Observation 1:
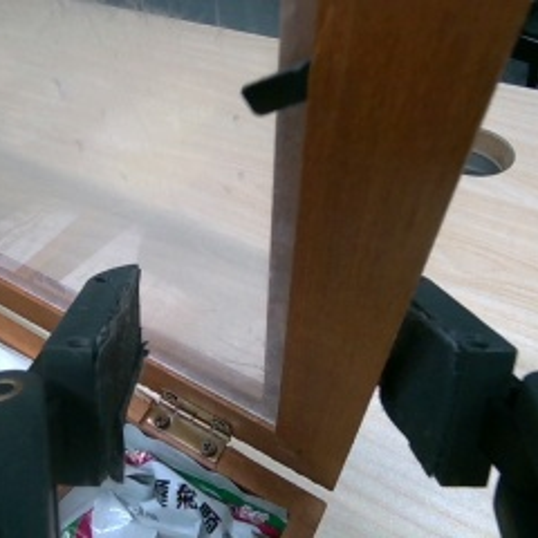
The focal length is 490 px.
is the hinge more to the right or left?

left

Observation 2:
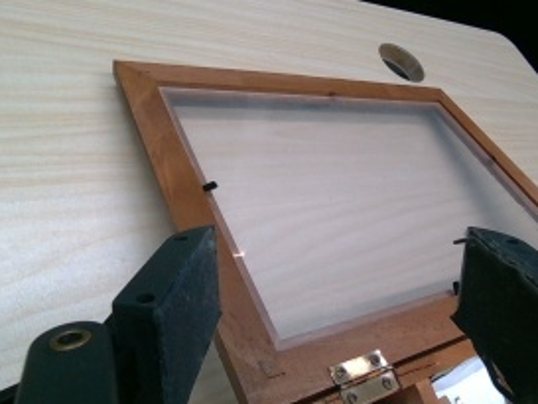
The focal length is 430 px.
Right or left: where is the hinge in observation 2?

right

